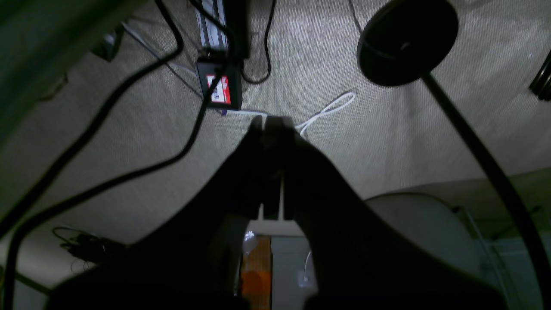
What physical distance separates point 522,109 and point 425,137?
271 mm

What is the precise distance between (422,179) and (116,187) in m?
1.357

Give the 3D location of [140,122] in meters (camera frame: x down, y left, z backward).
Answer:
(-0.108, 0.444, -0.774)

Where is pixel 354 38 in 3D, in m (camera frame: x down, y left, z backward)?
(-0.281, -0.188, -0.569)

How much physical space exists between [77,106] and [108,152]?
210 mm

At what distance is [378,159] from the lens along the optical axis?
91.3cm

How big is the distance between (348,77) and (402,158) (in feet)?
1.483

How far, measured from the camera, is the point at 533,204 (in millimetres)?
1198

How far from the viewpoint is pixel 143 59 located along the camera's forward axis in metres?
0.609

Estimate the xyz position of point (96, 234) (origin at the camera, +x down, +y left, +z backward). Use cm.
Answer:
(49.0, 110.8, -144.2)

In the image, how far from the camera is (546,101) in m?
0.696

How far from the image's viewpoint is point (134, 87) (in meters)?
0.674

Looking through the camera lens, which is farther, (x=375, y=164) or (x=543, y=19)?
(x=375, y=164)

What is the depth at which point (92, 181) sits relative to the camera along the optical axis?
102.9cm

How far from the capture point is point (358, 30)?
0.555 m

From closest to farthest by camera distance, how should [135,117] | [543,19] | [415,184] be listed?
1. [543,19]
2. [135,117]
3. [415,184]

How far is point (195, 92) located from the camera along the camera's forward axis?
68.7 cm

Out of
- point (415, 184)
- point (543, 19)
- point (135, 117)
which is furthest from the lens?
point (415, 184)

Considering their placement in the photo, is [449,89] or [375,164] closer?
[449,89]

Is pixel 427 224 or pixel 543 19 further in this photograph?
pixel 427 224

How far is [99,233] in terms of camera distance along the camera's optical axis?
1432 millimetres

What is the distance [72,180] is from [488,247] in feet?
6.919

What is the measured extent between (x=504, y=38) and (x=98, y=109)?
112.6 centimetres
